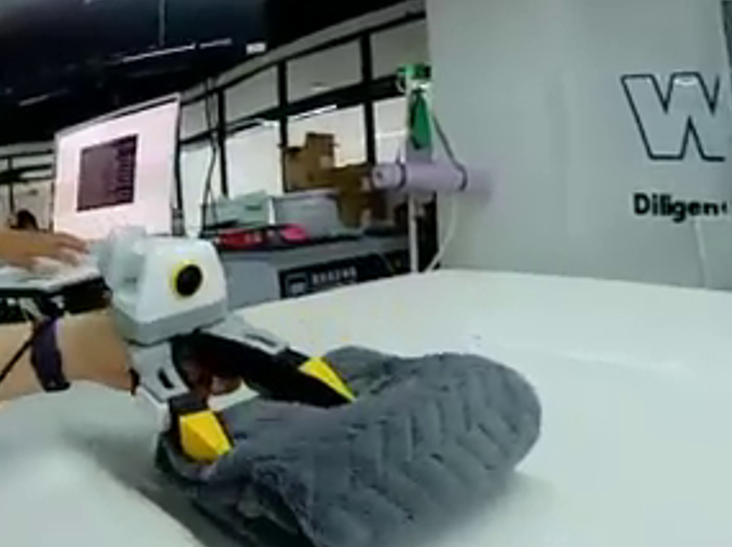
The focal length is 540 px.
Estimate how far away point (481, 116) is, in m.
2.680
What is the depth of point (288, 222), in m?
2.787
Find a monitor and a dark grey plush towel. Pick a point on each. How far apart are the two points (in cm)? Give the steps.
Monitor: pixel (111, 181), depth ≈ 77.7 cm
Dark grey plush towel: pixel (317, 489), depth ≈ 23.0 cm
Difference in the image plane ≈ 51.5 cm
Depth difference = 77.7 − 23.0 = 54.7 cm
Total distance = √(difference in the image plane² + depth difference²) = √(51.5² + 54.7²) = 75.1 cm
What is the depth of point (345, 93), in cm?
372.3
